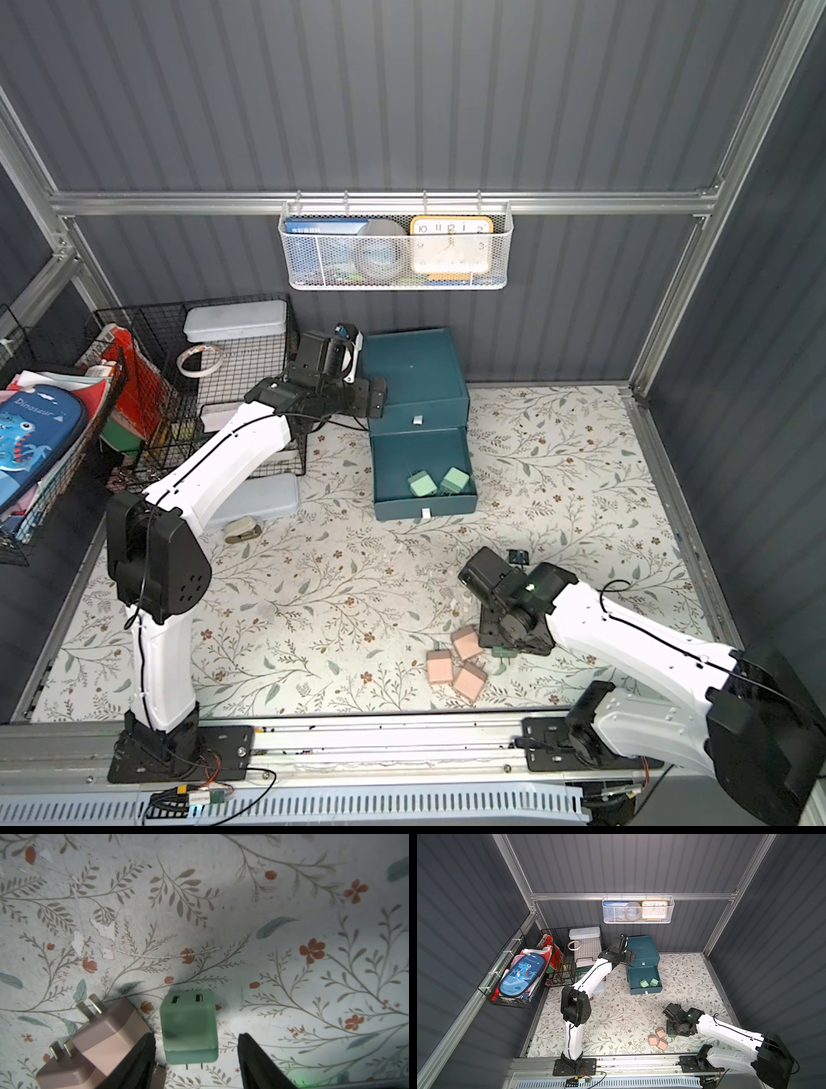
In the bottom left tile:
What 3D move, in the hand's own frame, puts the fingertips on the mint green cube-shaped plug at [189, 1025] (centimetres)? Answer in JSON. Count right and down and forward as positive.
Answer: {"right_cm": -0.8, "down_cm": -0.5, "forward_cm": 0.7}
